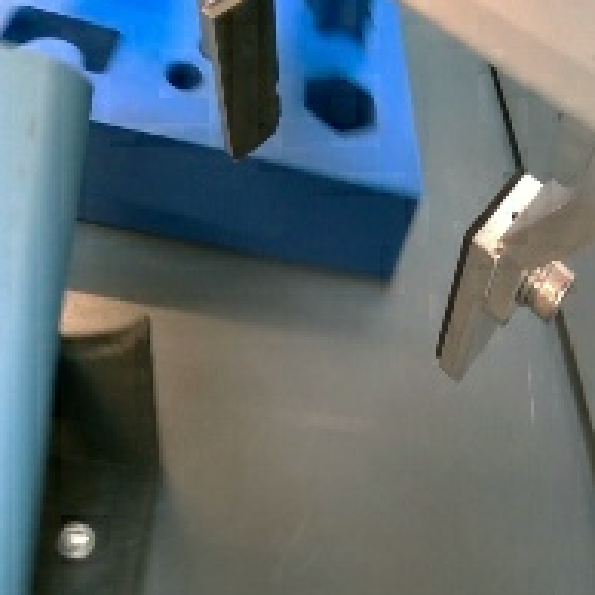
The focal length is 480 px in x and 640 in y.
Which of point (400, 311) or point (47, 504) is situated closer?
point (47, 504)

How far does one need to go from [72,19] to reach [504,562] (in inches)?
11.27

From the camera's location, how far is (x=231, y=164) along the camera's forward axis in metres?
0.23

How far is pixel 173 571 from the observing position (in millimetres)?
180

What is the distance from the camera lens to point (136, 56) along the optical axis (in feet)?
0.80

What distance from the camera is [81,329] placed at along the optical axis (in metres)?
0.22

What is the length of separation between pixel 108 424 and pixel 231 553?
6.1 cm

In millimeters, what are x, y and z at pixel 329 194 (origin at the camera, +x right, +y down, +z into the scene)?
(16, -37, 235)

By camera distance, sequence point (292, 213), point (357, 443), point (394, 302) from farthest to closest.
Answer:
point (394, 302) → point (292, 213) → point (357, 443)

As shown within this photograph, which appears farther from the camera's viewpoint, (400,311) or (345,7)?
(345,7)

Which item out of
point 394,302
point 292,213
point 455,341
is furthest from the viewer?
point 394,302

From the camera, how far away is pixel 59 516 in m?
0.18

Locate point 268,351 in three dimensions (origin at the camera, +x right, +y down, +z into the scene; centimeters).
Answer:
(-1.4, 2.0, 23.5)

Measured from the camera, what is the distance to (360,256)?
0.26 metres

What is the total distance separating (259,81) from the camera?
0.15m

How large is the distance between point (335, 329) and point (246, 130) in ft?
0.37

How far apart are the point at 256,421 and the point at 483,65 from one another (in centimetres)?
33.4

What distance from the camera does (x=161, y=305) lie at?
0.24 metres

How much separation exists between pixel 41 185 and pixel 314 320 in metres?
0.14

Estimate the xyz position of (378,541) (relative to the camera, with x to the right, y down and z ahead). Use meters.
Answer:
(0.035, 0.078, 0.198)

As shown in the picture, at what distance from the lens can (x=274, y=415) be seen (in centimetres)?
21.9

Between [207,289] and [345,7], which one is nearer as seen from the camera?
[207,289]

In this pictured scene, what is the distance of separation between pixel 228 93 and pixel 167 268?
4.53 inches
